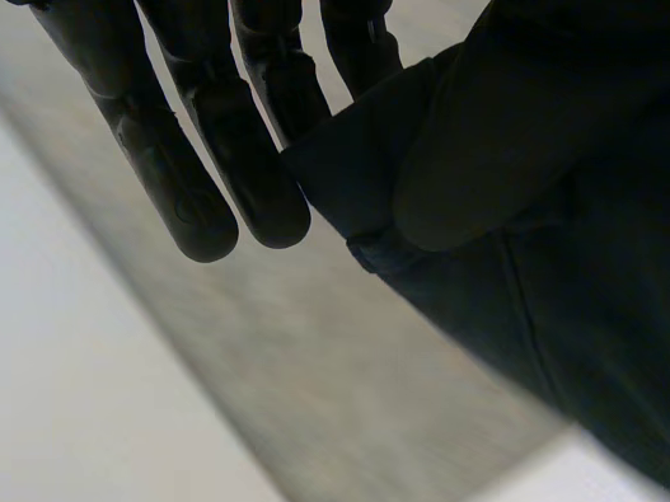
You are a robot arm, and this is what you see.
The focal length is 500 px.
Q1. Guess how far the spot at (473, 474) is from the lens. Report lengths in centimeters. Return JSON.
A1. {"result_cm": 56.4}

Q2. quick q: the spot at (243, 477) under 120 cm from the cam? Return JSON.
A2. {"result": true}

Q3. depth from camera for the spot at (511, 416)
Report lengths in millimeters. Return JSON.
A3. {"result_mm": 558}

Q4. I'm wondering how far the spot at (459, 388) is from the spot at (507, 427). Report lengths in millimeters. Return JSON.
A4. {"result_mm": 71}

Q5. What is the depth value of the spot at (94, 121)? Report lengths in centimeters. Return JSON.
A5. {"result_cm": 57.7}

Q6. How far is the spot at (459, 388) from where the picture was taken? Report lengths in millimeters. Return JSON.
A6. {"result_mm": 560}

